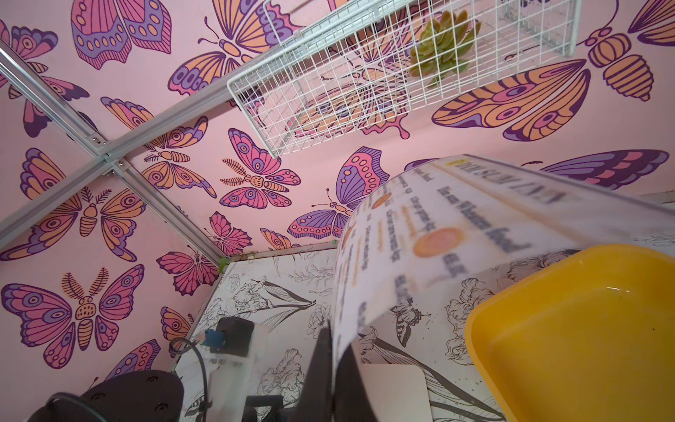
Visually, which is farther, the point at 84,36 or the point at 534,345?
the point at 84,36

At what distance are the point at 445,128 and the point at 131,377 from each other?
0.47m

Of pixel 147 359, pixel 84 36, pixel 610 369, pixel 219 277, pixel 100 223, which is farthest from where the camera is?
pixel 219 277

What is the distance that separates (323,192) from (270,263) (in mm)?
259

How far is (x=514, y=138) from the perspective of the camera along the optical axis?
0.39 m

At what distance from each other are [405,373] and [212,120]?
53.8 centimetres

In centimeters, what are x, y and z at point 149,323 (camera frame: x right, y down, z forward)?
(-45.3, 27.0, 59.0)

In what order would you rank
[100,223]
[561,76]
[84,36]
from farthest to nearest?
1. [100,223]
2. [84,36]
3. [561,76]

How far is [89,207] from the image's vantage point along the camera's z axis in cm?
52.6

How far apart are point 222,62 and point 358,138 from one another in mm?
258

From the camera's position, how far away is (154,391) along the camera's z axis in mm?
154

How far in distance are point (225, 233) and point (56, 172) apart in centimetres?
36.4

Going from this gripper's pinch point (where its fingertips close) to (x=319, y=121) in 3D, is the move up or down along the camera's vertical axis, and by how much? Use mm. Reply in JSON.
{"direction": "up", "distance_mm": 194}

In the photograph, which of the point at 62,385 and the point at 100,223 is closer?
the point at 62,385

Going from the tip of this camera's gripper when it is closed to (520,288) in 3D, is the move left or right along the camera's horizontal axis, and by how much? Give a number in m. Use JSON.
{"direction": "right", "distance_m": 0.246}

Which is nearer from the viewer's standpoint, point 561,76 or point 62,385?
point 561,76

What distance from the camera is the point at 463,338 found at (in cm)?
36.0

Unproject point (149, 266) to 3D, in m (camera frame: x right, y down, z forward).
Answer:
(-0.469, 0.142, 0.614)

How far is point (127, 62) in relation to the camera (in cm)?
42.1

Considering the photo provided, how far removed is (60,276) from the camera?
47.0cm

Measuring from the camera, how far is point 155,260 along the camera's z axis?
629 mm

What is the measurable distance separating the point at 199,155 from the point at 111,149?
0.627 feet

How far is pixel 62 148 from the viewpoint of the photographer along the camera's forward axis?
0.50 metres

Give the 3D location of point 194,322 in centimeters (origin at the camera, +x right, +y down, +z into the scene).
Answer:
(-40.0, 31.4, 69.4)

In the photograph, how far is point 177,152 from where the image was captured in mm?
540

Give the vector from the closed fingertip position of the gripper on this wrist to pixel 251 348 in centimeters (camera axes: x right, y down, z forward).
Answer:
(-8.0, 8.2, 14.3)

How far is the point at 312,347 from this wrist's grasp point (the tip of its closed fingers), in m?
0.41
